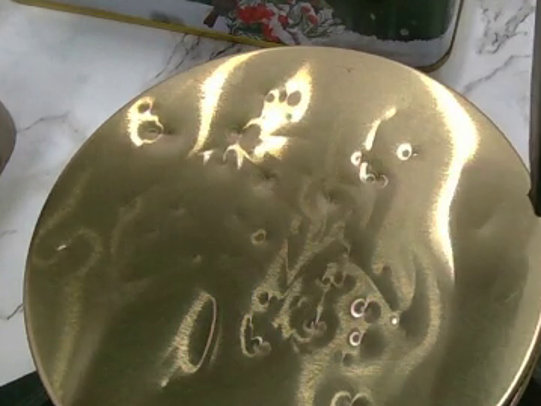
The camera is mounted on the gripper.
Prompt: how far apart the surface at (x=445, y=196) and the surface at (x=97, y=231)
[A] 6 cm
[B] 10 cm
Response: [A] 6 cm

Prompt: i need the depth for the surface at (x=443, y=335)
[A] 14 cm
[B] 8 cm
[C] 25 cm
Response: [B] 8 cm

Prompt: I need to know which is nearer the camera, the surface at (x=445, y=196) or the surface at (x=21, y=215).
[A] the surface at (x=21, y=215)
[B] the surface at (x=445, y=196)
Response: [B] the surface at (x=445, y=196)

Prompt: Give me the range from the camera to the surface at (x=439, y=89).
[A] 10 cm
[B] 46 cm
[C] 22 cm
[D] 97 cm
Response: [A] 10 cm

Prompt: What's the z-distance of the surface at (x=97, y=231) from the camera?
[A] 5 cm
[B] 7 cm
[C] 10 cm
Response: [C] 10 cm

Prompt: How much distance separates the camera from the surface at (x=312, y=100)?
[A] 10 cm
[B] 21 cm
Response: [A] 10 cm

